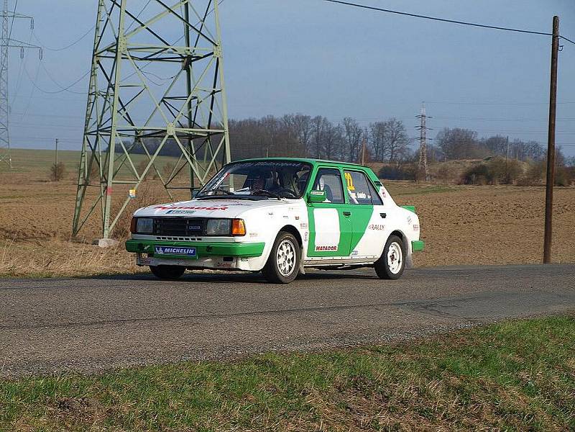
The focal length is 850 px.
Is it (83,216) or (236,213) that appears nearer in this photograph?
(236,213)

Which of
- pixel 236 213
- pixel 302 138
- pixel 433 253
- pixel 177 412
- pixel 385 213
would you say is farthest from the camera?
pixel 302 138

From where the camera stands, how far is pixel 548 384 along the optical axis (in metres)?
6.47

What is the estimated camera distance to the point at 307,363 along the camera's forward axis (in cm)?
596

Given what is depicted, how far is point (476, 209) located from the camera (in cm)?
5175

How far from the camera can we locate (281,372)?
565cm

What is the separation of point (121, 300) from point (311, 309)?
1.94m

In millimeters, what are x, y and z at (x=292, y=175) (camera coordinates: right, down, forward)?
(76, -570, 11875)

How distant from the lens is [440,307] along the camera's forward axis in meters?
9.55

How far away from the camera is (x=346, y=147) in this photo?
39750 mm

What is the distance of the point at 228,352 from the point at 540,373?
2475 mm

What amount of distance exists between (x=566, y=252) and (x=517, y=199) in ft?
95.2

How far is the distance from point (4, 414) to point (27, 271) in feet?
29.0

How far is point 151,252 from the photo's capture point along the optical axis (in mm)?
10836

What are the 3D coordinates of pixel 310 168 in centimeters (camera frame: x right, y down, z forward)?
(33, -67, 1198)

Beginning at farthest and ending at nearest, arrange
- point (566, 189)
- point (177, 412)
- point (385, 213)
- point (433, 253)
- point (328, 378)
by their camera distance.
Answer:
point (566, 189)
point (433, 253)
point (385, 213)
point (328, 378)
point (177, 412)

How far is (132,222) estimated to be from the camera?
11180 mm

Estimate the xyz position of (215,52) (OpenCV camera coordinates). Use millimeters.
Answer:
(-2271, -5192, 26875)

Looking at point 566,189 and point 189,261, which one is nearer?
point 189,261

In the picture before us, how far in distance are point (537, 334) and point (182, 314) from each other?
10.8 feet

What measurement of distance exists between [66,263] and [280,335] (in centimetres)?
796

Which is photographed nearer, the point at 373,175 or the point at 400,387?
the point at 400,387

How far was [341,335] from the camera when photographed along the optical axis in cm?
726
